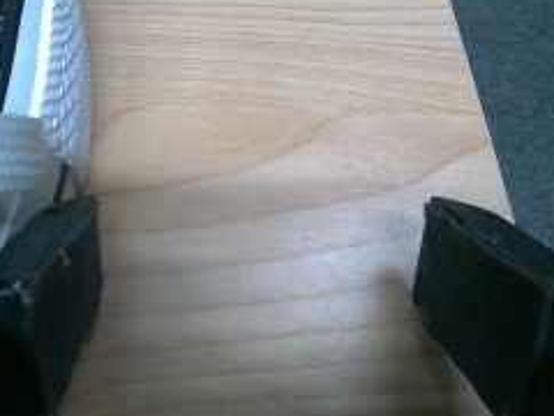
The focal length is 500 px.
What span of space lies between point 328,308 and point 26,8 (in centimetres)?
8.8

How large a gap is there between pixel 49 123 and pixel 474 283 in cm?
8.0

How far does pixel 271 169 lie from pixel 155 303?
0.141 ft

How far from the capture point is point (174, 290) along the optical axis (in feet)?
0.35

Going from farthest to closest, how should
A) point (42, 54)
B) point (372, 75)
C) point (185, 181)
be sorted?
point (372, 75), point (185, 181), point (42, 54)

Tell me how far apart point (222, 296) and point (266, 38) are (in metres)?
0.08

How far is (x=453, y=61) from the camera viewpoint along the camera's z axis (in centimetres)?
14.8

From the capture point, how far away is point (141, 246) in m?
0.11

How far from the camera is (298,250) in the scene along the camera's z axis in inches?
4.54

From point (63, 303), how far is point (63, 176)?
0.03 metres

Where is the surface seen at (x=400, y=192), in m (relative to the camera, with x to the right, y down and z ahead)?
(0.029, -0.004, 0.126)

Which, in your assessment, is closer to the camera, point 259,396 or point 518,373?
point 518,373

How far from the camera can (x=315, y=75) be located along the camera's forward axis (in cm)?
14.0

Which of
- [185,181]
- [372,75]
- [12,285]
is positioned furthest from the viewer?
[372,75]

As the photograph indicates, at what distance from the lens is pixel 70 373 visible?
0.07m

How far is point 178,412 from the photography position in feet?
0.32

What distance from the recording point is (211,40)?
0.14 metres

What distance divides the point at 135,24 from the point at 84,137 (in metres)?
0.05

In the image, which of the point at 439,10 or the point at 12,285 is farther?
the point at 439,10

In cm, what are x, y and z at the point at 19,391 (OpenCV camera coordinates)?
(-3.4, 2.4, 6.2)

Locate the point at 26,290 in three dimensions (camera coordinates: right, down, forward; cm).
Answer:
(-3.1, 1.0, 5.9)

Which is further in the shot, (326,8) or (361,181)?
(326,8)

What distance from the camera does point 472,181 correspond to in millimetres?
130
